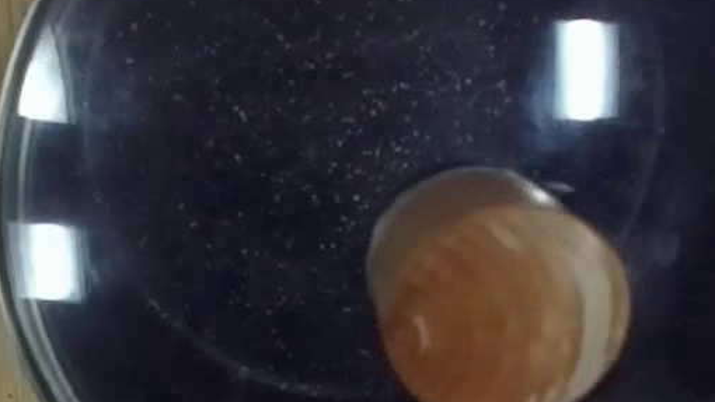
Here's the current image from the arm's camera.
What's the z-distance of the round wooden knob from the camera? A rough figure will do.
0.14 metres
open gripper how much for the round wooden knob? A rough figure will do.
0.04 metres
